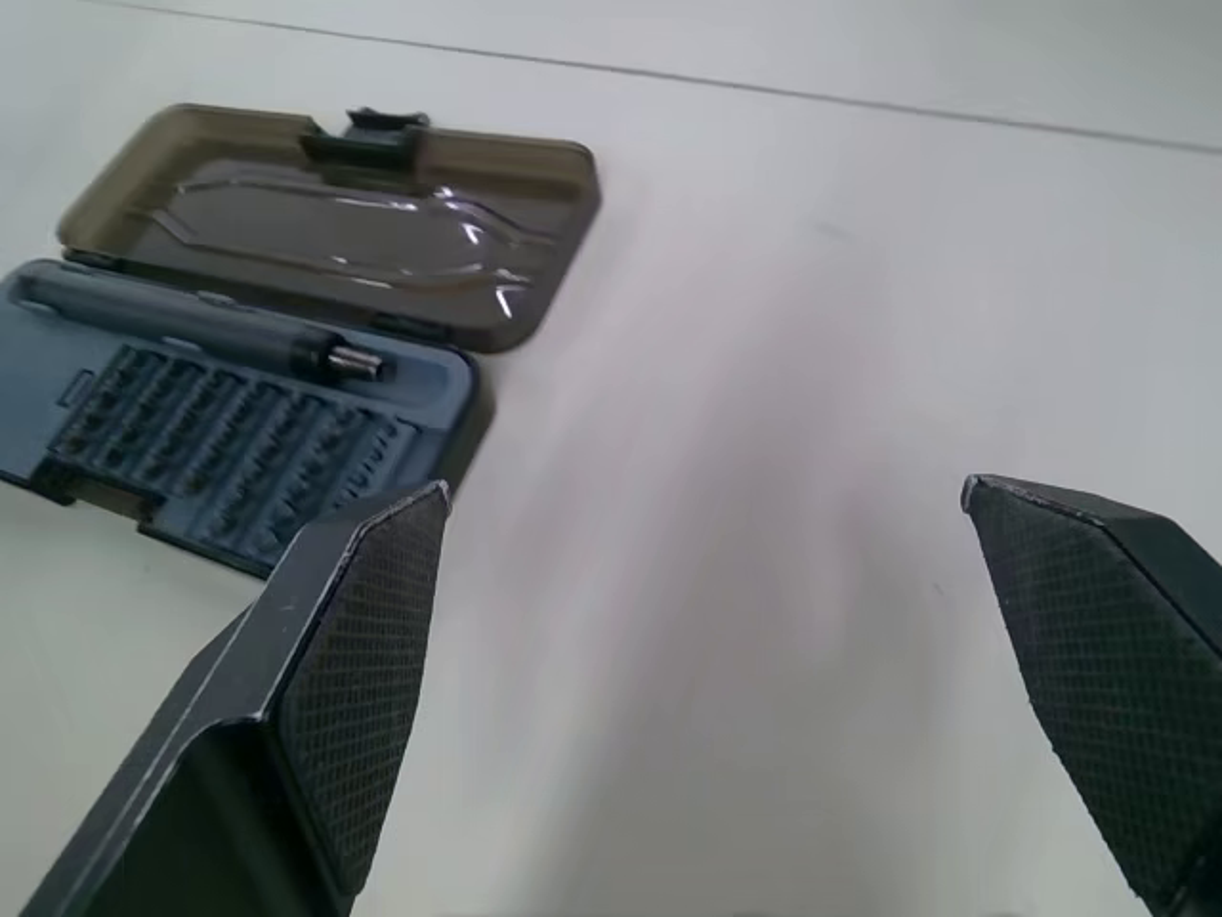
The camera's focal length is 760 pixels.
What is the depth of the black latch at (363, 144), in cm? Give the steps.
Actual size ≈ 2.2 cm
Edges: (362, 164), (366, 109)
Size in the image = √((366 - 362)² + (164 - 109)²) = 55 px
Distance = focal length × actual size / size in the image = 760 × 2.2 / 55 = 30.4 cm
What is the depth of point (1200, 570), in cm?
6.8
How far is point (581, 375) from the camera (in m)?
0.24
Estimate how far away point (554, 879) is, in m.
0.17
